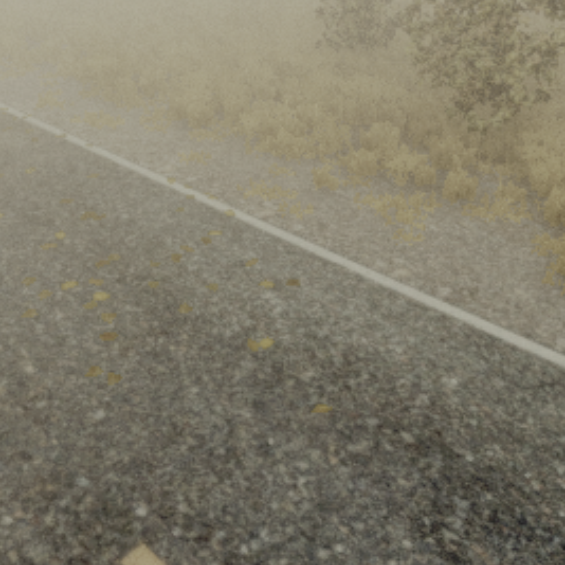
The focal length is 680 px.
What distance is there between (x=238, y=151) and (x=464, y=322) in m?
4.98

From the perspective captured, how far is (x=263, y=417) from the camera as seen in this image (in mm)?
5312

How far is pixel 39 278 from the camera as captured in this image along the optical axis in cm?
687

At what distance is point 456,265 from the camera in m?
7.49

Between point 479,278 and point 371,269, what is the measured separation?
1.16 metres

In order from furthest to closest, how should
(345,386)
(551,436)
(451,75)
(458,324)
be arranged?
(451,75)
(458,324)
(345,386)
(551,436)

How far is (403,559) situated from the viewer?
14.3ft

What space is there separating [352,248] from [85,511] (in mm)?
4212

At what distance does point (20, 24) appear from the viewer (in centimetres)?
1520

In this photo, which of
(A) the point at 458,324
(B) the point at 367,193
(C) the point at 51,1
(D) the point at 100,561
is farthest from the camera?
(C) the point at 51,1

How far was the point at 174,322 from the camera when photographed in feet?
20.6

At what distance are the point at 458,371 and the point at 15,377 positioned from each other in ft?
12.0

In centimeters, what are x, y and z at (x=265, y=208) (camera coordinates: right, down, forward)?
(-22, -98, 858)

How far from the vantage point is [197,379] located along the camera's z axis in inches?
223

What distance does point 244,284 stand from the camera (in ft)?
22.4

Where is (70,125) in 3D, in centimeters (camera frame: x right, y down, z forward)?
(-355, -265, 1098)

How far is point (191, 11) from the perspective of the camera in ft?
54.1

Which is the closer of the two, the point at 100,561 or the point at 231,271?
the point at 100,561

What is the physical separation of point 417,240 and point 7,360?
15.0 feet

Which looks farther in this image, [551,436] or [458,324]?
[458,324]

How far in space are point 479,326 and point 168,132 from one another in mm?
6399

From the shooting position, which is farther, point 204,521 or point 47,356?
point 47,356

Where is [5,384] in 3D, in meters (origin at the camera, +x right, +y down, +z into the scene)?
(-2.27, 0.80, 5.60)
